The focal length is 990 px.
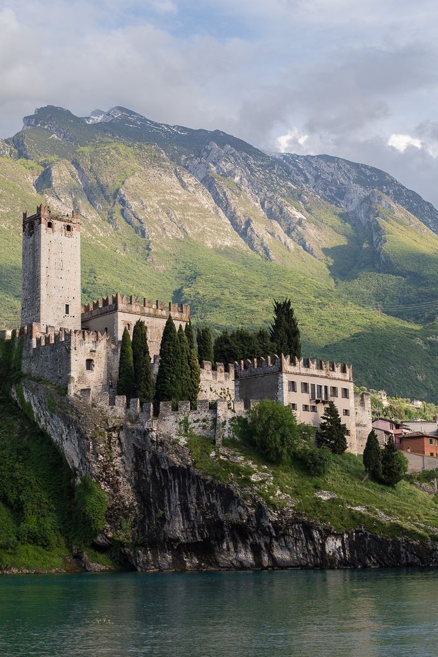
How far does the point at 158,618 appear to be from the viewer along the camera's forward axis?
57122 mm

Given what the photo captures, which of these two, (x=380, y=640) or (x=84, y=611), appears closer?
(x=380, y=640)

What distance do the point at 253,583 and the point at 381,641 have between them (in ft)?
76.2

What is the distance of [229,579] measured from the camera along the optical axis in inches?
3009

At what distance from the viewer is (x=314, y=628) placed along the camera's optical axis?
54.1m

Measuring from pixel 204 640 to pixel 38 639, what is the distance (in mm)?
8686

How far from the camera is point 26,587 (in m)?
72.5

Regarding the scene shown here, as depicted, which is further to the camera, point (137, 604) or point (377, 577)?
point (377, 577)

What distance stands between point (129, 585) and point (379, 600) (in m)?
19.5

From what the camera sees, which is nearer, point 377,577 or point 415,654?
point 415,654

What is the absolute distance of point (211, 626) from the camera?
55.0 m

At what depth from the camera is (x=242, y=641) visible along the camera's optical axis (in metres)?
51.0

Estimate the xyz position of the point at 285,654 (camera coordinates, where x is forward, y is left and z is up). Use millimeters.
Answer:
(47924, -3239, -15821)

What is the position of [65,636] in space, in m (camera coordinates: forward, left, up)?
(52.11, 8.10, -16.28)

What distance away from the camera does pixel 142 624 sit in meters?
55.4

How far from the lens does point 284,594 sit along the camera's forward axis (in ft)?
216

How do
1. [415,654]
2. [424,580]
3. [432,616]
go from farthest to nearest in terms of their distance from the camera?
1. [424,580]
2. [432,616]
3. [415,654]

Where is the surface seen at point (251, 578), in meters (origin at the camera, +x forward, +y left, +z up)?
(76.63, -2.50, -19.43)

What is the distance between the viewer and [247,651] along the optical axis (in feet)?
159

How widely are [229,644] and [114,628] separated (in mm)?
7548

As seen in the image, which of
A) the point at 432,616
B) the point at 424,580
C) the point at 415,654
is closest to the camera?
the point at 415,654

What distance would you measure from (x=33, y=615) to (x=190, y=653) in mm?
14330

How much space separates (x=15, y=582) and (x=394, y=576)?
1149 inches
